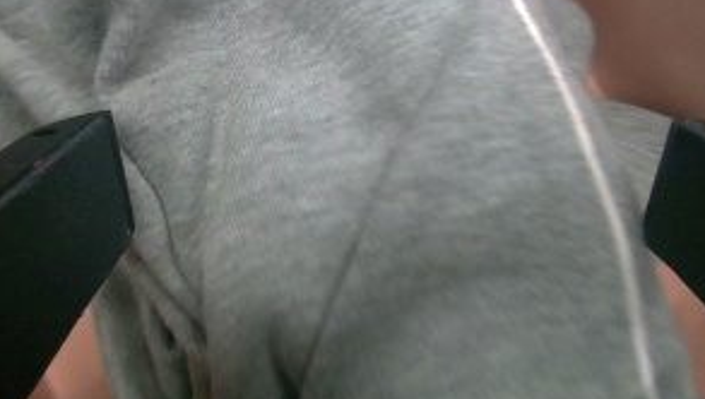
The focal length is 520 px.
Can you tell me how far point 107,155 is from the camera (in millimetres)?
77

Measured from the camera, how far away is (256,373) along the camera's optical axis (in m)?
0.079

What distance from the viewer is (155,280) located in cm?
8.0

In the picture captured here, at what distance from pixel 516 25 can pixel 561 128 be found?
2.1 centimetres

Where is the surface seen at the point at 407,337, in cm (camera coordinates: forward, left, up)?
(7.8, -0.8, -2.0)

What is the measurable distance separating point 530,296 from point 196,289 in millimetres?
51

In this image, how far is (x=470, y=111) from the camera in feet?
0.275

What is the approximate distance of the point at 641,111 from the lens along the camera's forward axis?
134 mm

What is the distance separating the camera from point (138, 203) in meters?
0.081

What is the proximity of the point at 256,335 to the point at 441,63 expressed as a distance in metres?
0.053

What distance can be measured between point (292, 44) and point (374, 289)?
49mm

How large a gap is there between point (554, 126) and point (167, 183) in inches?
2.48

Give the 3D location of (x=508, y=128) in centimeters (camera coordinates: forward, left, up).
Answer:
(8.4, -2.5, 1.2)

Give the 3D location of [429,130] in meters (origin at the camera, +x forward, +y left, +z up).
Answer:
(0.082, -0.012, 0.011)

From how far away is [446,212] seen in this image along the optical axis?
80 millimetres

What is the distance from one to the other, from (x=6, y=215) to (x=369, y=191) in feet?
0.157

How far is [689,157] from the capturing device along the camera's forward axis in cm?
8.0

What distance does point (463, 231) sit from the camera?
0.264ft
